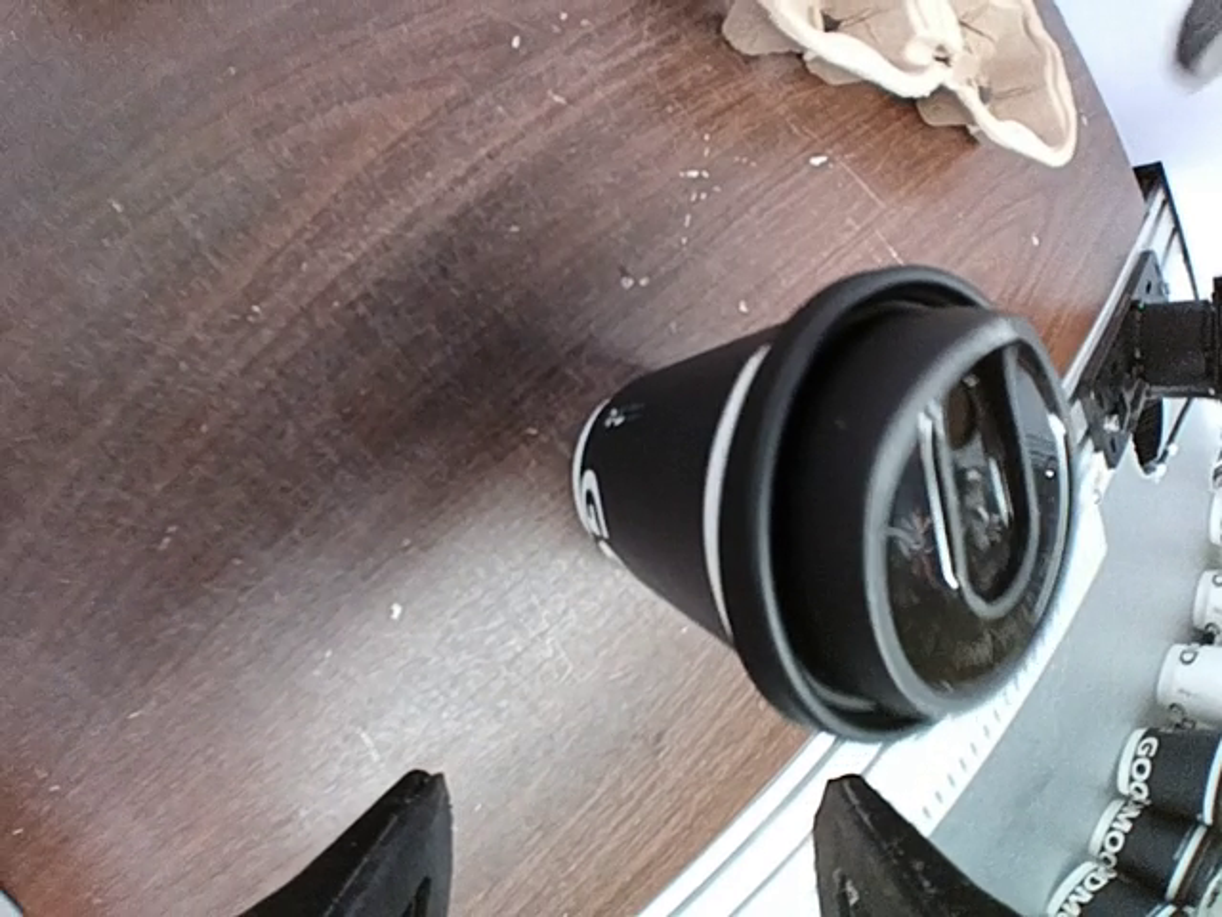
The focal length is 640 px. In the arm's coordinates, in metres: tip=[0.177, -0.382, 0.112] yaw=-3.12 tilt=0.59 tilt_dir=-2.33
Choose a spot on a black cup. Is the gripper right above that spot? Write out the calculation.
Black cup: at (837, 486)
Spot straight below the gripper: (490, 648)
Error right in the picture ≈ 0.022 m
Error up in the picture ≈ 0.052 m
Picture right, in the arm's axes = (cos(yaw), sin(yaw)) = (cos(-3.12), sin(-3.12)) = (-1.000, -0.022)
Picture up, in the arm's axes = (-sin(yaw), cos(yaw)) = (0.022, -1.000)
Move = error right × picture right + error up × picture up = 0.022 × (-1.000, -0.022) + 0.052 × (0.022, -1.000) = (-0.021, -0.052) m
Goal = tip + move = (0.177, -0.382) + (-0.021, -0.052) = (0.156, -0.434) m
Distance to move = √((-0.021)² + (-0.052)²) = 0.056 m
Lined up (within 0.02 m)? 0.056 ≥ 0.02, so no
